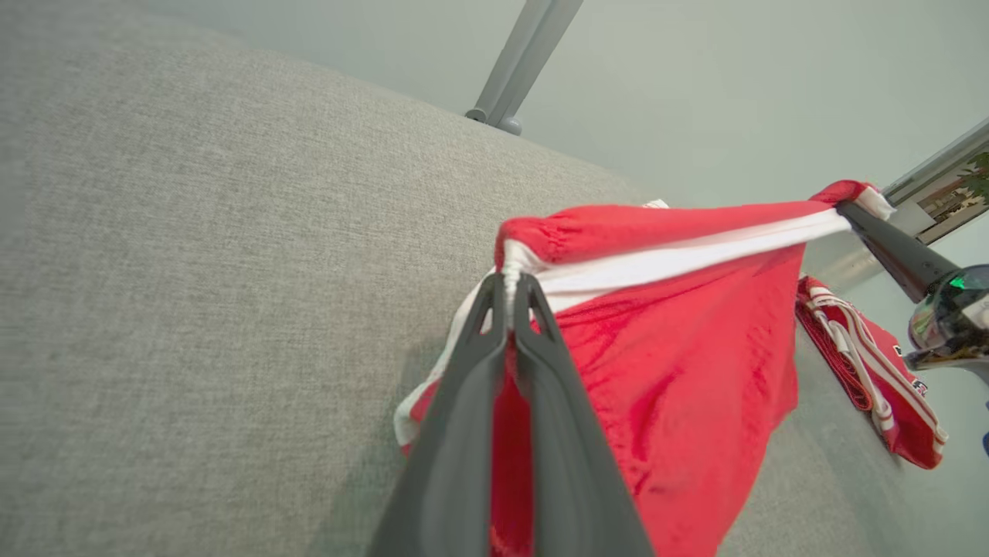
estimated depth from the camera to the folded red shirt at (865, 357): 32 cm.
